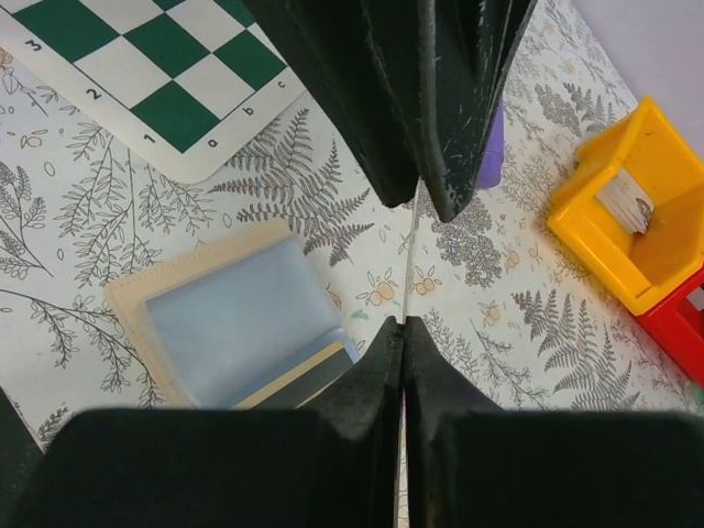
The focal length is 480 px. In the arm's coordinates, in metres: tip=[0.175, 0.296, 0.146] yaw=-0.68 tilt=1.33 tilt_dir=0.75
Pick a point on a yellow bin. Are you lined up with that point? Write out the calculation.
Yellow bin: at (642, 264)
Where the gripper would land if lowered vertically: (284, 391)
Gap right in the picture ≈ 0.325 m
Gap up in the picture ≈ 0.142 m
Picture right, in the arm's axes = (cos(yaw), sin(yaw)) = (cos(-0.68), sin(-0.68)) = (0.778, -0.629)
Picture up, in the arm's axes = (-sin(yaw), cos(yaw)) = (0.629, 0.778)
Move = gap right * picture right + gap up * picture up = 0.325 * (0.778, -0.629) + 0.142 * (0.629, 0.778) = (0.342, -0.094) m
Goal = tip + move = (0.175, 0.296) + (0.342, -0.094) = (0.517, 0.202) m
Length of the move = sqrt(0.342^2 + (-0.094)^2) = 0.355 m
Lined up (within 0.02 m)? 0.355 >= 0.02, so no
